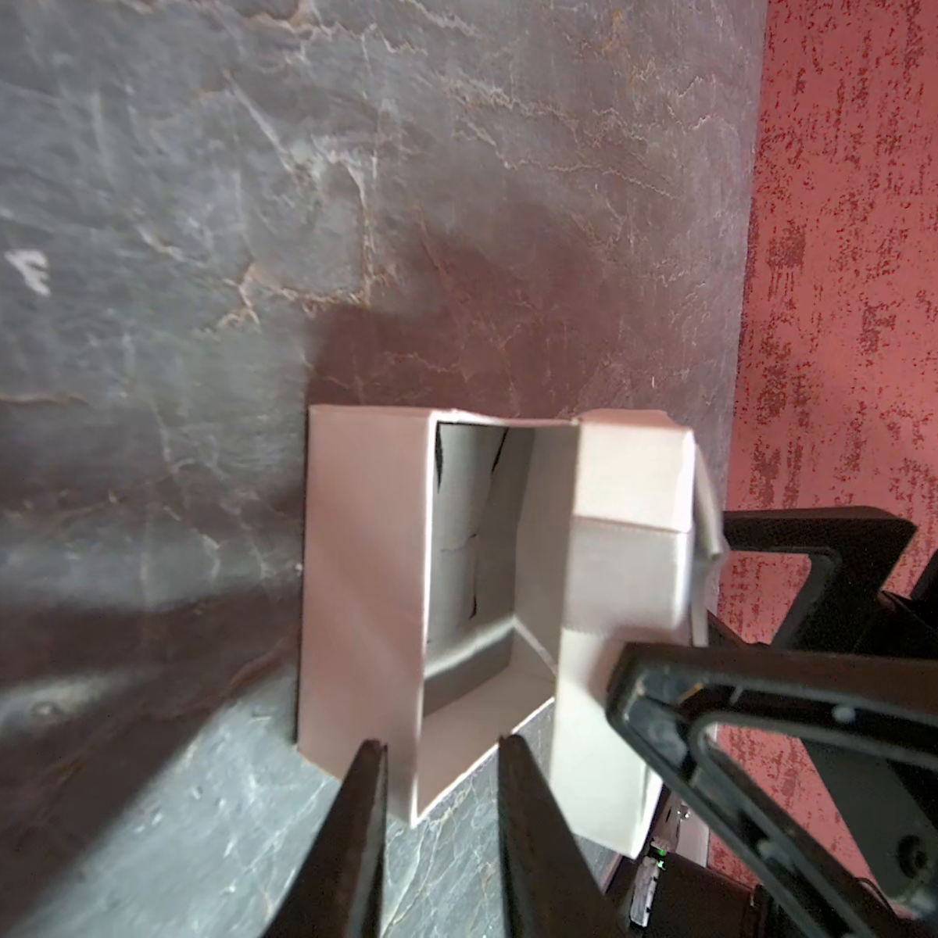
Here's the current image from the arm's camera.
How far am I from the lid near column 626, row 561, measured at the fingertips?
around 47 millimeters
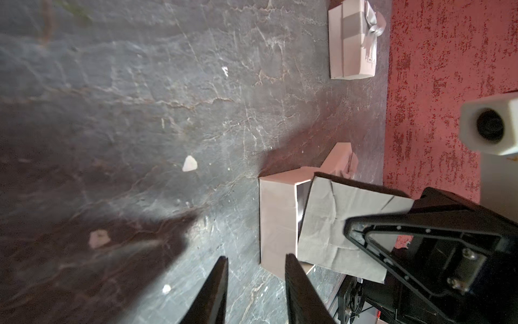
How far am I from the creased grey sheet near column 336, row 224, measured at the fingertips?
around 75 millimeters
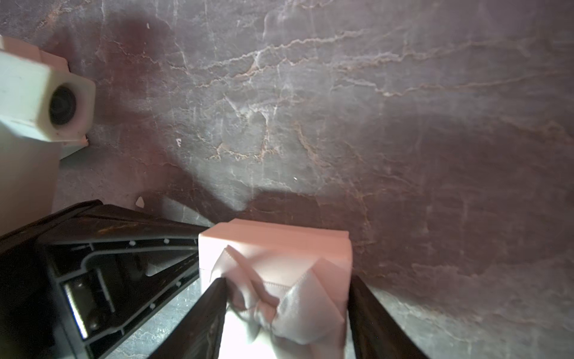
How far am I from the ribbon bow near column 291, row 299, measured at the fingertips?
around 15 millimeters
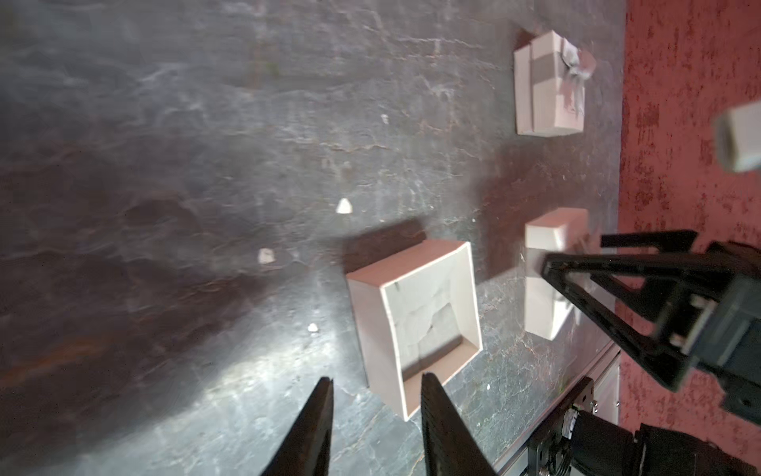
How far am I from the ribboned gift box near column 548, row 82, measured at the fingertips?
around 272 millimeters
